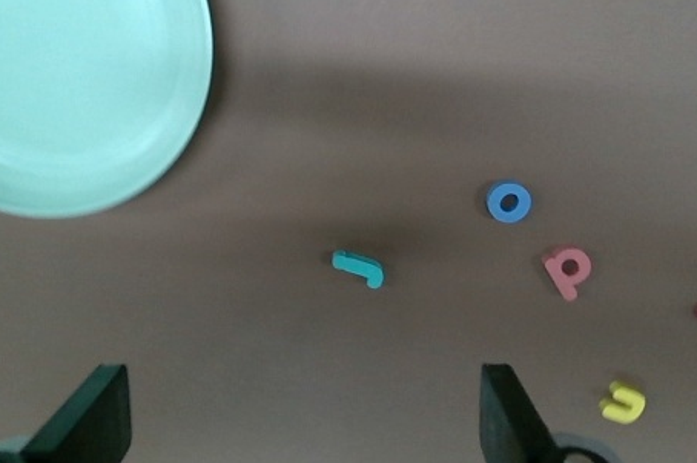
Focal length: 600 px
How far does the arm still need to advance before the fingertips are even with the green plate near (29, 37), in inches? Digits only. 6.6
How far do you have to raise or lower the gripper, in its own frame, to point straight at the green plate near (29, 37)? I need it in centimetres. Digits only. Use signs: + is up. 11.1
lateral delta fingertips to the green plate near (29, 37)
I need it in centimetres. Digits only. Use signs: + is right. -16.1
